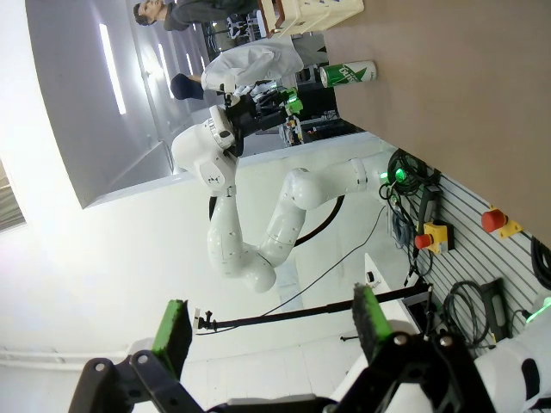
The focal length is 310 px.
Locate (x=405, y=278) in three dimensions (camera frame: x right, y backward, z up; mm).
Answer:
(525, -1154, -266)

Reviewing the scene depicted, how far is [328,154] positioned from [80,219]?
1.85m

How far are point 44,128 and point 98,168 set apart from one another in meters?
0.65

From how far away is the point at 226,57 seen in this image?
5.529 ft

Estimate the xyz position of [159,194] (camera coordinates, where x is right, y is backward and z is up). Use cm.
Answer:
(-78.1, -198.0, 12.5)

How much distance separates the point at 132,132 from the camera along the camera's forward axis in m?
3.01

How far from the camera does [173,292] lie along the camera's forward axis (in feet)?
7.60

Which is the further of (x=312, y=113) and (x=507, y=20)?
(x=312, y=113)

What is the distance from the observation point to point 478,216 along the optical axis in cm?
61.1

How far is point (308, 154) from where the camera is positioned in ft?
5.95

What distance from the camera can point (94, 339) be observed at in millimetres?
2542

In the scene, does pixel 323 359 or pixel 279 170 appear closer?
pixel 279 170

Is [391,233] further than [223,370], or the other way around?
[223,370]

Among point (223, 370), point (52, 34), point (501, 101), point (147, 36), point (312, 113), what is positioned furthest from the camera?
point (147, 36)

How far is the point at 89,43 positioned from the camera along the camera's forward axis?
2.23 metres

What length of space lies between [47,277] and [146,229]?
1246mm

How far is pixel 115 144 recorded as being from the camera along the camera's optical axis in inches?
104.02

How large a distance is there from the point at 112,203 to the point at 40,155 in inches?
27.92

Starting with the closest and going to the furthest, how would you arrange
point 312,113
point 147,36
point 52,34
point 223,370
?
point 52,34
point 223,370
point 312,113
point 147,36

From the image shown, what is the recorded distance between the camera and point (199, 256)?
2182 millimetres

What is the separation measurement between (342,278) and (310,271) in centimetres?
26.5

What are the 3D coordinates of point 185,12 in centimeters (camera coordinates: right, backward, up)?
(-54.0, -152.7, 120.4)

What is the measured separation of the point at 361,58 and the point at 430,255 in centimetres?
64.0
